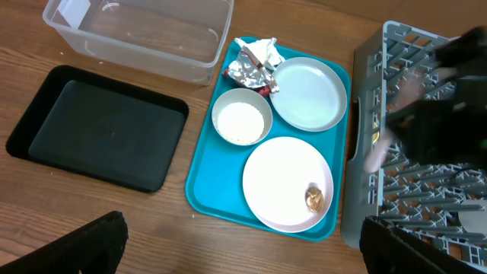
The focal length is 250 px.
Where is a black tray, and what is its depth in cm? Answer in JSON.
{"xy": [99, 129], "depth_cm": 47.8}
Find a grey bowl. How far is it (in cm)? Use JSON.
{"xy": [237, 95], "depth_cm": 51.4}
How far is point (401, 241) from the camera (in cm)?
7.3
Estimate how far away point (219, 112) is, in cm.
51.5
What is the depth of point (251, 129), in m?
0.514
